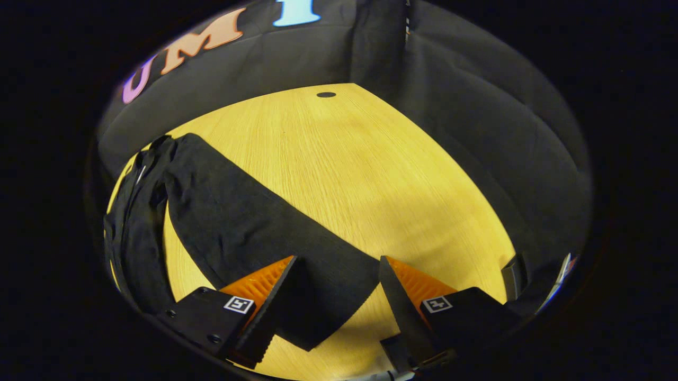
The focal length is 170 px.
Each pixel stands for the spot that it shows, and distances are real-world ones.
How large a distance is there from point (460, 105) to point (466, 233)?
1.910 feet

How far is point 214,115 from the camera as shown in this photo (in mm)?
380

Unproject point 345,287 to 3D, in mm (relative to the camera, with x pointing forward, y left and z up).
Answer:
(137, -9, -79)

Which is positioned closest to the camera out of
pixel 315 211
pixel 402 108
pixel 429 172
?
pixel 315 211

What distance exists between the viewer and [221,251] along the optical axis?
5.96 inches

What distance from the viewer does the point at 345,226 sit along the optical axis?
0.174m

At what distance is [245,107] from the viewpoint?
1.254ft

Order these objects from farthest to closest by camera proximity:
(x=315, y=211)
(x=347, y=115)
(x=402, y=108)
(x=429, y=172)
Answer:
(x=402, y=108) → (x=347, y=115) → (x=429, y=172) → (x=315, y=211)

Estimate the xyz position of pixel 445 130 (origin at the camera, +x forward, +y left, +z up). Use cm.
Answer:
(52.9, -43.8, 34.0)

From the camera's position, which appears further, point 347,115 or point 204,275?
point 347,115

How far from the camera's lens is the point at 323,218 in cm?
17.9

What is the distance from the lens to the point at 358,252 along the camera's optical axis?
0.515ft

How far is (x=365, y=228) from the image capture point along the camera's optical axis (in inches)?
6.80

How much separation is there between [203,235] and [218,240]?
27mm

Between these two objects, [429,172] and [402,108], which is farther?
[402,108]

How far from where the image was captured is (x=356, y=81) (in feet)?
1.749

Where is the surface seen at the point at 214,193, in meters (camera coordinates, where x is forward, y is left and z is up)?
(0.199, 0.166, 0.021)

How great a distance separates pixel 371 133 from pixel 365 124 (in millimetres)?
37

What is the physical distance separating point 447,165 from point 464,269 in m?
0.181

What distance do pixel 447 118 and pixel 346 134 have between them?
1.735 feet

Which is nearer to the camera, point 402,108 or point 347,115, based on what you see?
point 347,115

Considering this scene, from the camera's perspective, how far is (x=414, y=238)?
0.164 metres

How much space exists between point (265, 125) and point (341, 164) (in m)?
0.206
